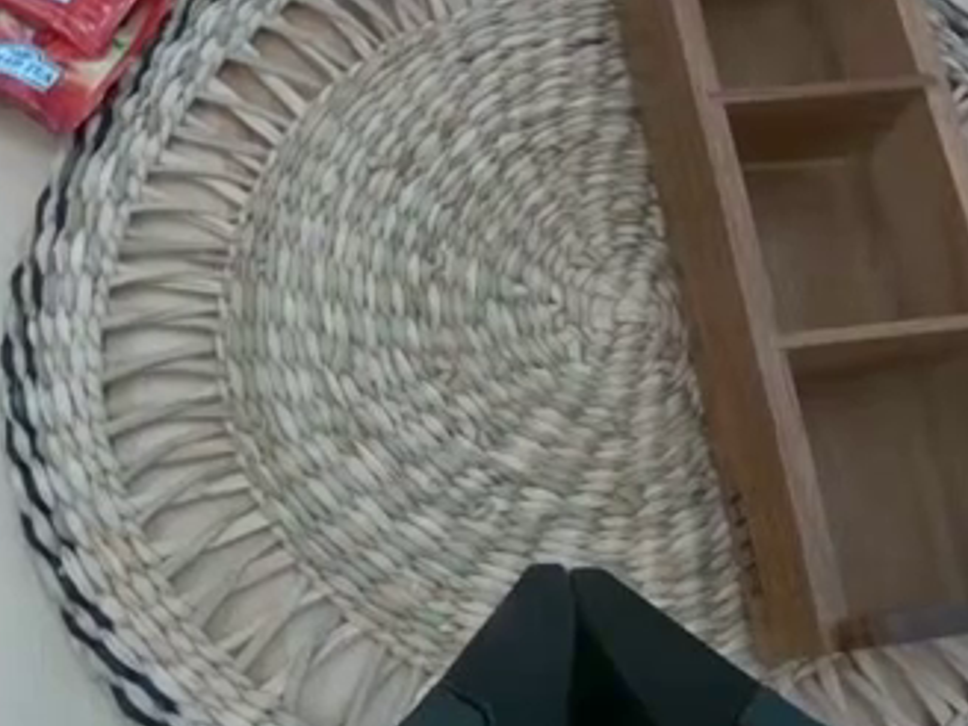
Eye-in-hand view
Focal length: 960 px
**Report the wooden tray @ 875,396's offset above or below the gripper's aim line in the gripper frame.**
4 cm down

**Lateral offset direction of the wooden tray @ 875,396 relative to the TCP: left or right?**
right

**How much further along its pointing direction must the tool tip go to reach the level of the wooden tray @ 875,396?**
19 cm

